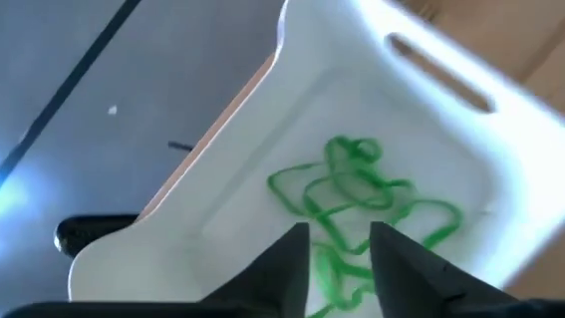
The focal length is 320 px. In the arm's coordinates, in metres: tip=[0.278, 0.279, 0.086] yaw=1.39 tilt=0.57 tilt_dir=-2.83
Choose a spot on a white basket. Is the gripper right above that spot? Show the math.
White basket: at (501, 162)
Where the gripper would land: (374, 235)
Error right in the image: about 0.069 m
Error up in the image: about 0.037 m
Image right, in the arm's axes = (cos(yaw), sin(yaw)) = (cos(1.39), sin(1.39)) = (0.180, 0.984)
Image up, in the arm's axes = (-sin(yaw), cos(yaw)) = (-0.984, 0.180)
Move = error right * image right + error up * image up = 0.069 * (0.180, 0.984) + 0.037 * (-0.984, 0.180) = (-0.024, 0.075) m
Target = tip + move = (0.278, 0.279) + (-0.024, 0.075) = (0.254, 0.354) m
Length of the move = sqrt((-0.024)^2 + 0.075^2) = 0.079 m
Lined up (within 0.02 m)? 0.079 >= 0.02, so no
